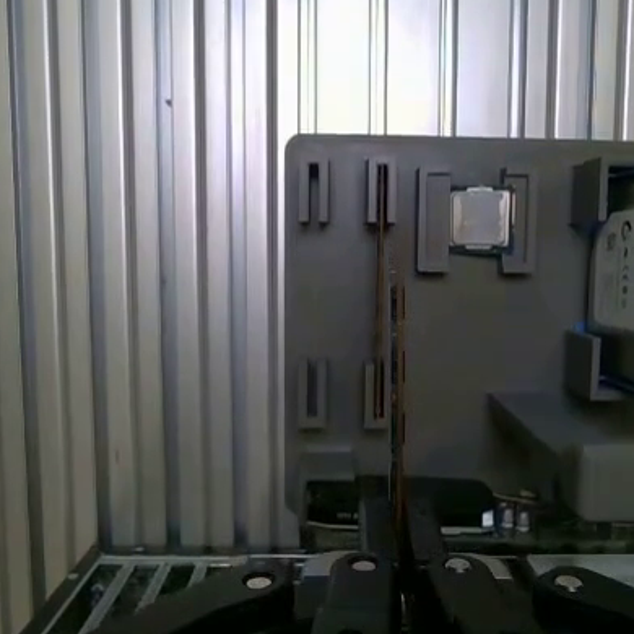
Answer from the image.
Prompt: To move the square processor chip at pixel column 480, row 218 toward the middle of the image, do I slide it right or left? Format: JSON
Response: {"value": "left"}

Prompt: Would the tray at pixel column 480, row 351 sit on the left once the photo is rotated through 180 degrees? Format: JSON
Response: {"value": "yes"}

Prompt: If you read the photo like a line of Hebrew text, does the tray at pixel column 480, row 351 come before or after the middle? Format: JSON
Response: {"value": "before"}

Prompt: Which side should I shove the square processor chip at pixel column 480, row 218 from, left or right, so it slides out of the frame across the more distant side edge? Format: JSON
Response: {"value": "right"}

